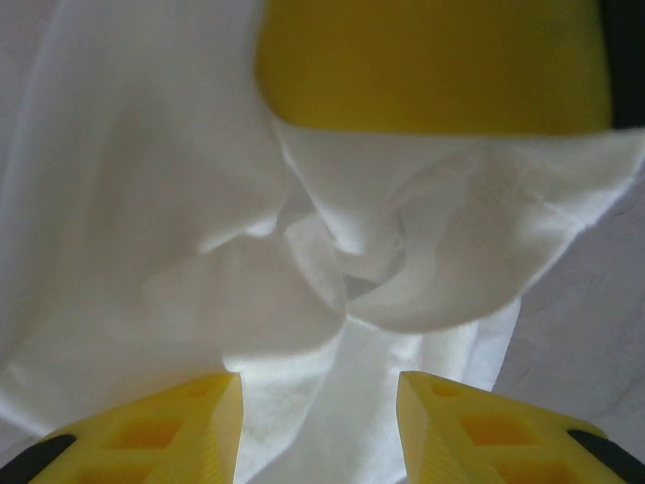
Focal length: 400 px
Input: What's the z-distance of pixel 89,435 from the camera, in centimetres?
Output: 6.5 cm
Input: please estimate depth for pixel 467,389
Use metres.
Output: 0.079 m
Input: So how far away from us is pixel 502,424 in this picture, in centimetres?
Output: 7.1 cm
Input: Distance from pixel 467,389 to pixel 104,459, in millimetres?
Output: 65 mm
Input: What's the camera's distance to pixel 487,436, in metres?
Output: 0.072 m
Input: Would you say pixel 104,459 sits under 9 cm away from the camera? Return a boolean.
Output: true
